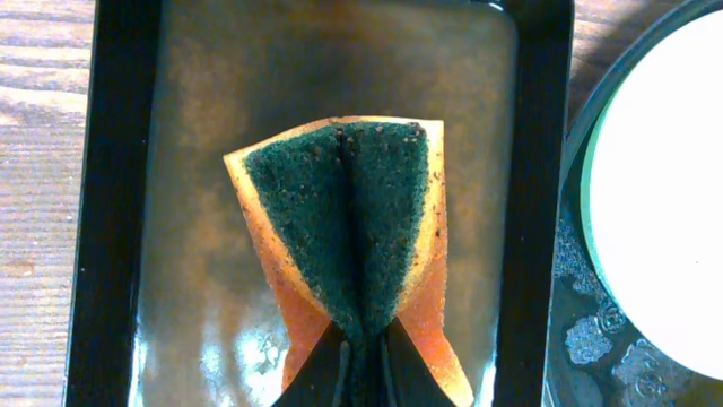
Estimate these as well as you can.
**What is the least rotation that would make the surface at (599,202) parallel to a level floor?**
Approximately 28°

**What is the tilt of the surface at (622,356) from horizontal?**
Approximately 1°

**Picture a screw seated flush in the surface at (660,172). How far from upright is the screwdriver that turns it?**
Approximately 2°

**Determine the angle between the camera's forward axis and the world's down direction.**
Approximately 4°

